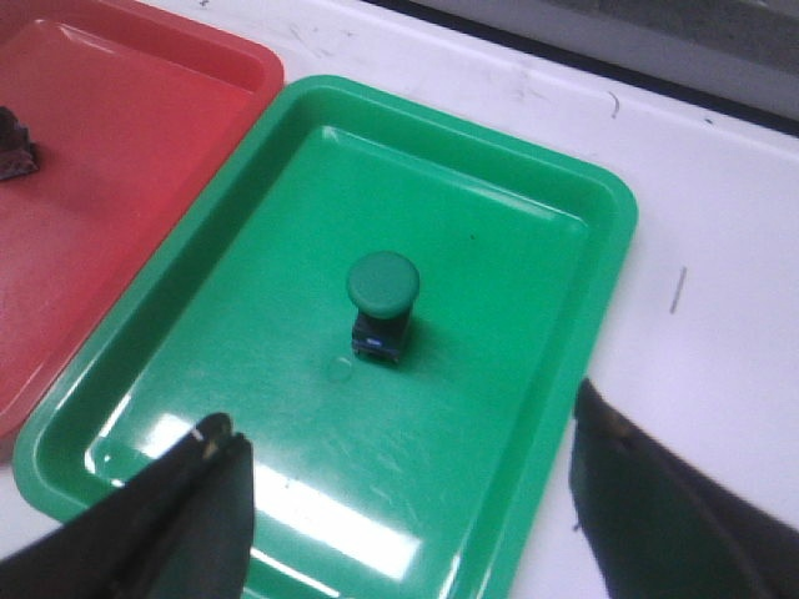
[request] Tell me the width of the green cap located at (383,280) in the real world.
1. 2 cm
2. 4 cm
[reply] 2. 4 cm
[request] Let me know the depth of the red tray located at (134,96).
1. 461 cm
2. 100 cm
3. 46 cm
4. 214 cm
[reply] 3. 46 cm
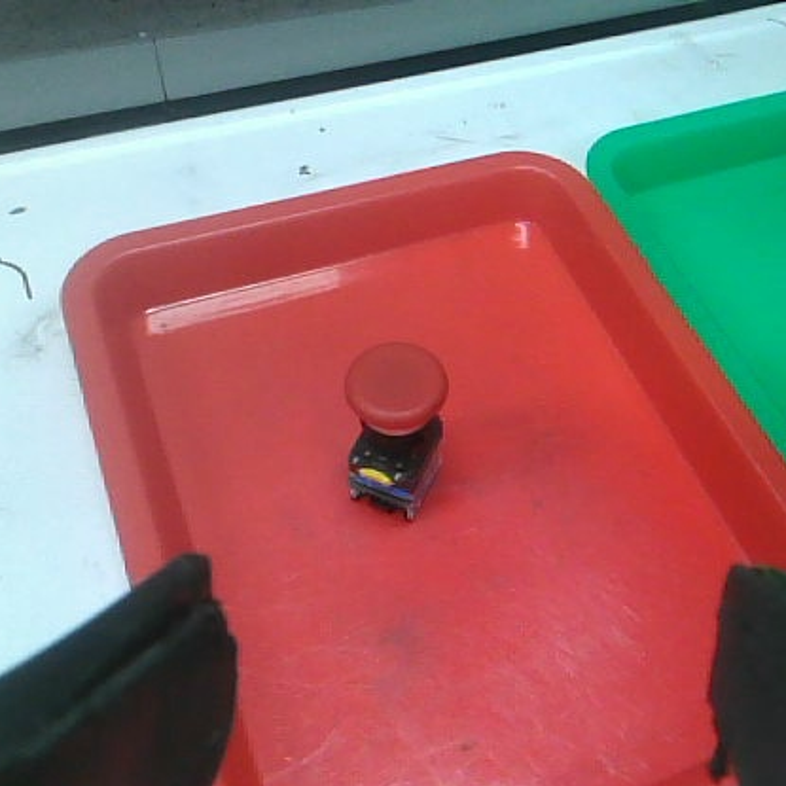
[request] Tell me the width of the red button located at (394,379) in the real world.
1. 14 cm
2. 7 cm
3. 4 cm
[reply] 3. 4 cm
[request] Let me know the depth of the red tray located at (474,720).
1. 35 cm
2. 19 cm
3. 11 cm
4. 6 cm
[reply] 1. 35 cm
